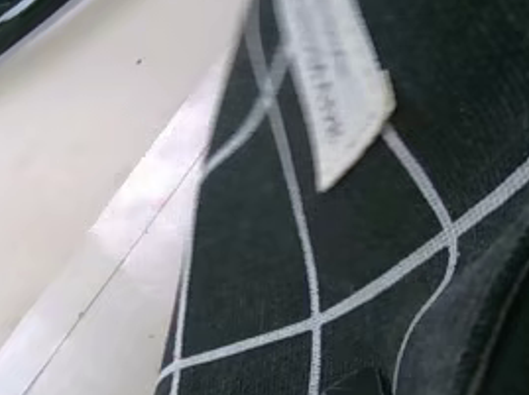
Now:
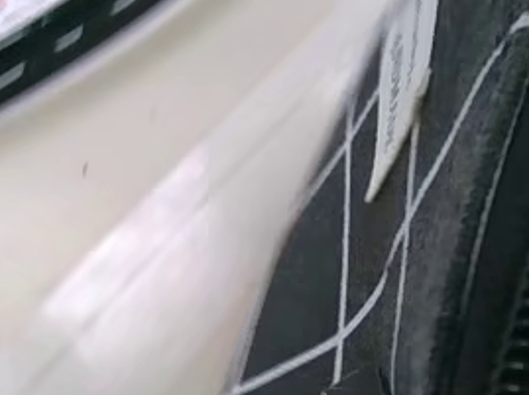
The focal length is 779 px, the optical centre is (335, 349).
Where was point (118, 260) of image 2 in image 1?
[179, 144]
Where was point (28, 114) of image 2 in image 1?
[72, 24]
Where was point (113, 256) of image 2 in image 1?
[173, 141]
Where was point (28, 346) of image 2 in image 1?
[103, 236]
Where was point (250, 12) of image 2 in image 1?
out of view
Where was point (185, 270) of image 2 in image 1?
hidden
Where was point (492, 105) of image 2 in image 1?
on the gripper
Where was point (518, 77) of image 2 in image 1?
on the gripper
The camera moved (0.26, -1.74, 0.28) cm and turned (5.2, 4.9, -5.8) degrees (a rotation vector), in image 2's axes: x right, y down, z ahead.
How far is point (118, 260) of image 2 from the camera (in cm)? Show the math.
Same point in image 1: (179, 144)
Lens distortion: small
Corrected for the turn = (179, 144) rotated by (-5.2, -4.9, 5.8) degrees = (131, 197)
Shift in y = 197 - 260 = -63 px
Pixels from centre = 197 - 349 = -152 px
Depth = (focal length * move down - pixels from centre * move ahead) / shift = (779 * (-1.74) - (-152) * 0.28) / (-63) = (-1355.46 - (-42.56)) / (-63) = -1312.9 / (-63) = 20.8 cm
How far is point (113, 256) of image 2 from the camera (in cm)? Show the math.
Same point in image 1: (173, 141)
Lens distortion: small
Corrected for the turn = (173, 141) rotated by (-5.2, -4.9, 5.8) degrees = (125, 193)
Shift in y = 193 - 256 = -63 px
Pixels from centre = 193 - 349 = -156 px
Depth = (focal length * move down - pixels from centre * move ahead) / shift = (779 * (-1.74) - (-156) * 0.28) / (-63) = (-1355.46 - (-43.68)) / (-63) = -1311.78 / (-63) = 20.8 cm
